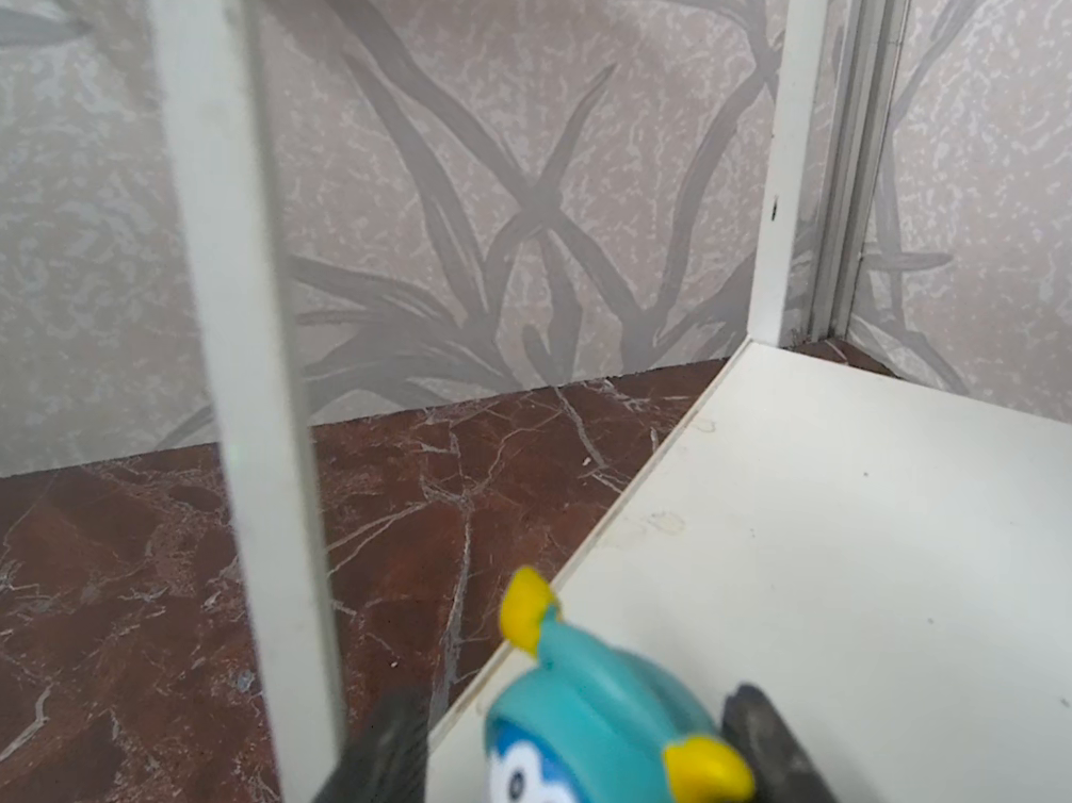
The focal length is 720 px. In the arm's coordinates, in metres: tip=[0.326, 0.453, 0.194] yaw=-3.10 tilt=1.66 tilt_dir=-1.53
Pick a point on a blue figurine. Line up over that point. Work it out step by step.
Blue figurine: pixel (600, 780)
Spot straight below the gripper: (553, 719)
Gap right in the picture: about 0.005 m
Gap up in the picture: about -0.019 m
Picture right, in the arm's axes = (cos(yaw), sin(yaw)) = (cos(-3.10), sin(-3.10)) = (-0.999, -0.042)
Picture up, in the arm's axes = (-sin(yaw), cos(yaw)) = (0.042, -0.999)
Move = gap right * picture right + gap up * picture up = 0.005 * (-0.999, -0.042) + (-0.019) * (0.042, -0.999) = (-0.006, 0.019) m
Goal = tip + move = (0.326, 0.453) + (-0.006, 0.019) = (0.320, 0.472) m
Distance to move = sqrt((-0.006)^2 + 0.019^2) = 0.01992 m
Already lined up (within 0.02 m)? 0.01992 < 0.02, so yes
